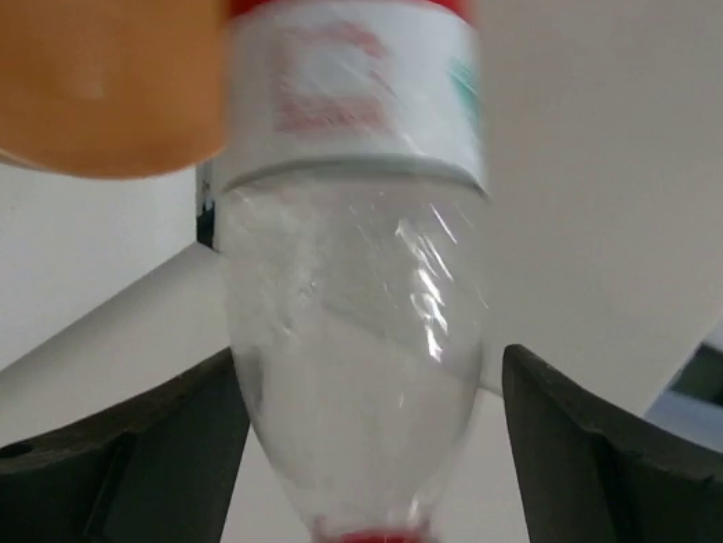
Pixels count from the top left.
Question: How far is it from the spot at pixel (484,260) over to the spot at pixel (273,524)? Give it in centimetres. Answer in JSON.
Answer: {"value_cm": 31.6}

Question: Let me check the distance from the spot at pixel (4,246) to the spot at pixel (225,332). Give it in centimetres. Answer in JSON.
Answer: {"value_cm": 23.0}

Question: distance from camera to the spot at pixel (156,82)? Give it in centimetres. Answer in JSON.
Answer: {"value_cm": 22.8}

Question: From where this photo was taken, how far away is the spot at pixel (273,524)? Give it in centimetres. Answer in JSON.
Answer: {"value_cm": 45.6}

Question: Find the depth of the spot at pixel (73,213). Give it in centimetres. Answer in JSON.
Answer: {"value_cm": 49.8}

